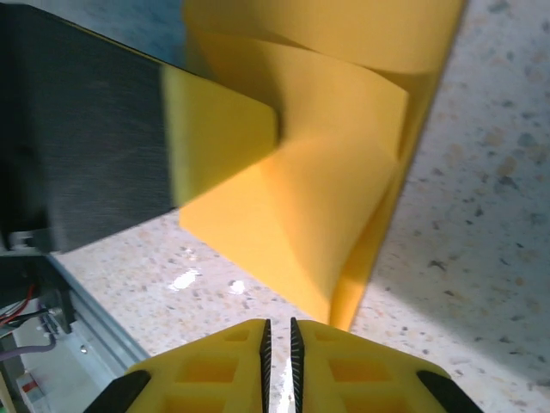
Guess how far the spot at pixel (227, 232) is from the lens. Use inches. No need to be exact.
Somewhere near 6 in.
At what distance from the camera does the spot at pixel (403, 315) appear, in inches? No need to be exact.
Close to 4 in.
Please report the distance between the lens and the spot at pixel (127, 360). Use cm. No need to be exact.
Looks like 28 cm.
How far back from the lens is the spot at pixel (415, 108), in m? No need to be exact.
Looks like 0.08 m.
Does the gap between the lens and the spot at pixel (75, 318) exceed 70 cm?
no
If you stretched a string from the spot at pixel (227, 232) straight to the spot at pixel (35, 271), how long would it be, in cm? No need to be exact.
About 34 cm apart.
